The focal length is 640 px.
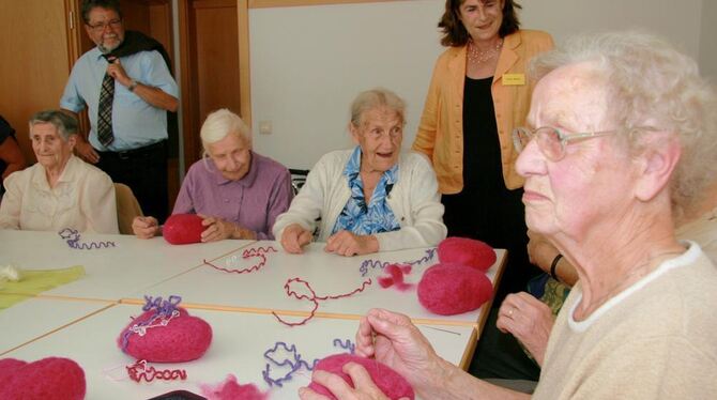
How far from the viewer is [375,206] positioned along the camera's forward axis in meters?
2.59

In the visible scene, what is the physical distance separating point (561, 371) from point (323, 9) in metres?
4.06

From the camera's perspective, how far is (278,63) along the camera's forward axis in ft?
15.9

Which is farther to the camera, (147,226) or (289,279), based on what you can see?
(147,226)

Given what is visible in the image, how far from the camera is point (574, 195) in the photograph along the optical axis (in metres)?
0.90

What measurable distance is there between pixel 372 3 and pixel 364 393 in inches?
155

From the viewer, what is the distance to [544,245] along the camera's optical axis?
6.32 feet

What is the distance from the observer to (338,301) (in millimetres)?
1706

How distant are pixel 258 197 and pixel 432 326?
1.60m

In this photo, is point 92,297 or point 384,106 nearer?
point 92,297

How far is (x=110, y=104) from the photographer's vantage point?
13.1 ft

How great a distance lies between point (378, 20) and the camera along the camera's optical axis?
4520 millimetres

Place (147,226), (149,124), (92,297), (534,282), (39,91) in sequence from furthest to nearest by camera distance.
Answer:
(39,91) > (149,124) > (147,226) > (534,282) > (92,297)

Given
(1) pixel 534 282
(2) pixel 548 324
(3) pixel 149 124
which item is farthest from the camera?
(3) pixel 149 124

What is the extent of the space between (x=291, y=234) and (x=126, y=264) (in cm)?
58

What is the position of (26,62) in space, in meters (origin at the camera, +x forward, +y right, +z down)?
(4.88, -2.54, -1.05)

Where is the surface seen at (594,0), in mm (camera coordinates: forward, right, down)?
(4098, 1516, -1283)

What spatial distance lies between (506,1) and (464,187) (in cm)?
79

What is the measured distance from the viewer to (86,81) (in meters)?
4.08

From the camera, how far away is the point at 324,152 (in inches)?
189

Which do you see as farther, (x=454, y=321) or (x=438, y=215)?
(x=438, y=215)

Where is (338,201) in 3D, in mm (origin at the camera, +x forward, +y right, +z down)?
(2654, -82, 7)

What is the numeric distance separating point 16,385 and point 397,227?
5.70ft
